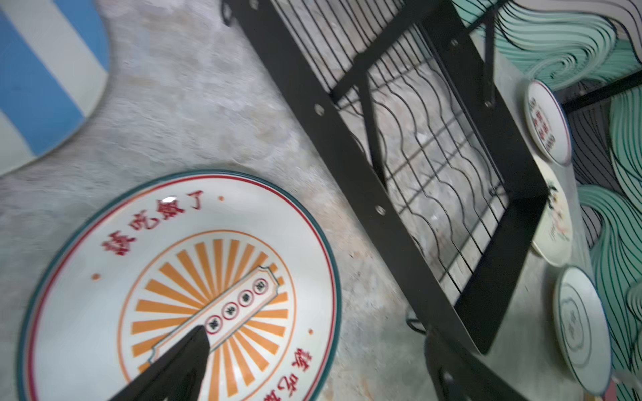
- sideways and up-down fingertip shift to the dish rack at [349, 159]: 1.2 inches to the right, then 1.3 inches up
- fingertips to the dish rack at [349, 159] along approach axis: 5.1 inches
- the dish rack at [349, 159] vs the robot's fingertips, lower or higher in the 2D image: higher
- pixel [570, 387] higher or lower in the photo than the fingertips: lower
